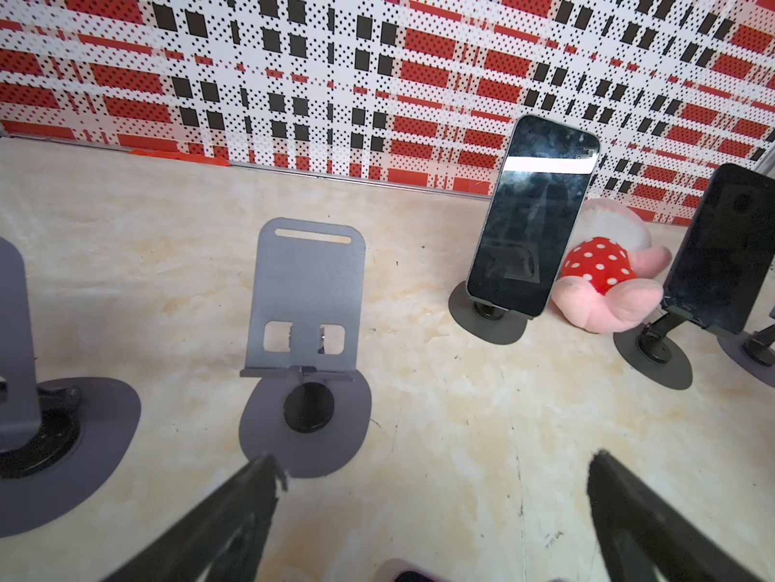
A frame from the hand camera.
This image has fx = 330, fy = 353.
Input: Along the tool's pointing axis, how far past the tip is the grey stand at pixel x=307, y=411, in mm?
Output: 104 millimeters
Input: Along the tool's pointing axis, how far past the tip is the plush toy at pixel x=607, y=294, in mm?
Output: 217 millimeters
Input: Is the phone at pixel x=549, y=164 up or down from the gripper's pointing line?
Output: Up
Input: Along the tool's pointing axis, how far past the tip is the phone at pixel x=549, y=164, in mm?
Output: 215 millimeters
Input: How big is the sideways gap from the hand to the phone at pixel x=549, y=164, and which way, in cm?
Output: Right by 9.7 centimeters
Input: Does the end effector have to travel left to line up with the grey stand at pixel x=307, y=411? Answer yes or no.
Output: Yes
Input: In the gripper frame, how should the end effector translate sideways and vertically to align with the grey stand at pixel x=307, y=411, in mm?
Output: Left by 84 millimeters, down by 83 millimeters
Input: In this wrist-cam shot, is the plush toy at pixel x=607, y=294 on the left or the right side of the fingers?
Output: Right
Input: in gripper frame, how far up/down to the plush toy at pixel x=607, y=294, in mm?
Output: Down by 60 millimeters
